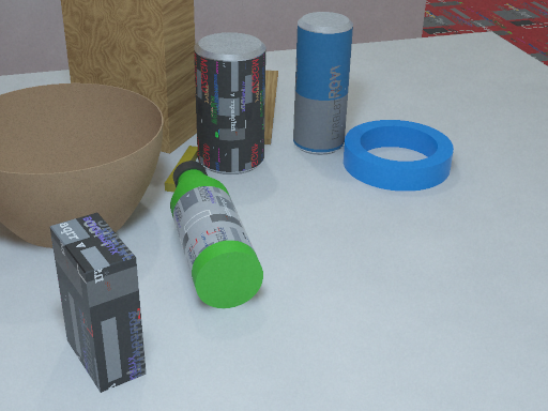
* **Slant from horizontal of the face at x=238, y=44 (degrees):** 0°
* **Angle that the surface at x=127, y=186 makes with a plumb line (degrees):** 16°
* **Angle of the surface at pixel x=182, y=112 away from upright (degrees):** 0°
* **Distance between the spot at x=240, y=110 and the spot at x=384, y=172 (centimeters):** 14.6 cm
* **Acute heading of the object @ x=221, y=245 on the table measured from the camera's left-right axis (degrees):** 74°
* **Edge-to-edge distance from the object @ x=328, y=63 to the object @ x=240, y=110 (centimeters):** 3.7 cm
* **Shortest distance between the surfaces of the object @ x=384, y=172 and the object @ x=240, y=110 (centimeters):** 7.9 cm
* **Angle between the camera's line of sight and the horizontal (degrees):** 32°
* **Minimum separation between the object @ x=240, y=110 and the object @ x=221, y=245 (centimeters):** 4.3 cm
